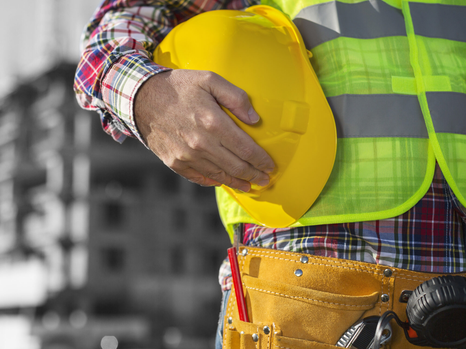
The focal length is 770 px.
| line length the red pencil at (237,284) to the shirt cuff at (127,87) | 29.4 centimeters |
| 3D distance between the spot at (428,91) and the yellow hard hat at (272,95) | 19.3 centimeters |
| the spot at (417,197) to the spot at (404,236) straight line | 5.1 centimeters |
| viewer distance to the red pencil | 99.3 centimeters |
